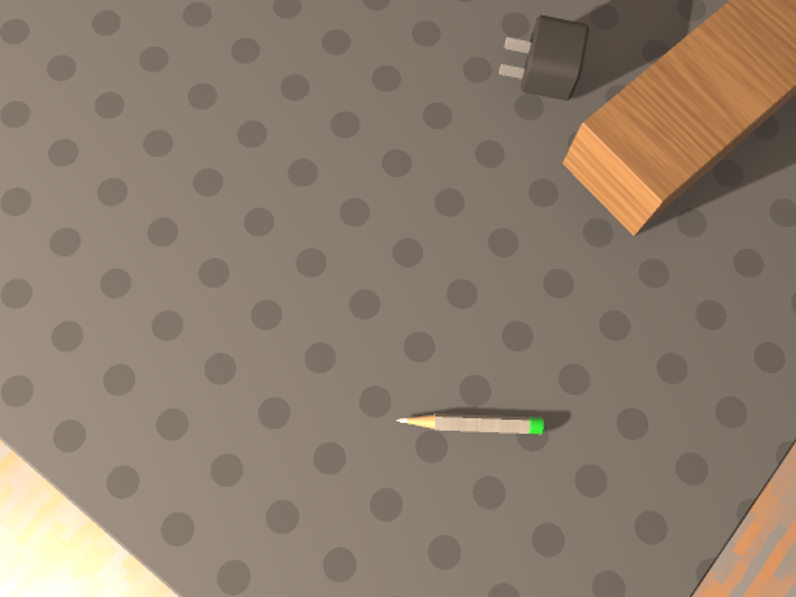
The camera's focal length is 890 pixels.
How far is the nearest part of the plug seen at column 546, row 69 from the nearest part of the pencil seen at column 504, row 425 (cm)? 23
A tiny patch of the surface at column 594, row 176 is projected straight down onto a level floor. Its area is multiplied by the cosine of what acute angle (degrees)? 90
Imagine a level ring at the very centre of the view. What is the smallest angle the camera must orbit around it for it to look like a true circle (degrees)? 15
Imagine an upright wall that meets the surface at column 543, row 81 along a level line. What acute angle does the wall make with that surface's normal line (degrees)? 89
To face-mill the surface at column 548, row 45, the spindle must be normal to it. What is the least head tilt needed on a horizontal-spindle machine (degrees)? 90
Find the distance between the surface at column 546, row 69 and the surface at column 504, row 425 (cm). 24
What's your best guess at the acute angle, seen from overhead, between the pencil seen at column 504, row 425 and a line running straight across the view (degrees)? 2
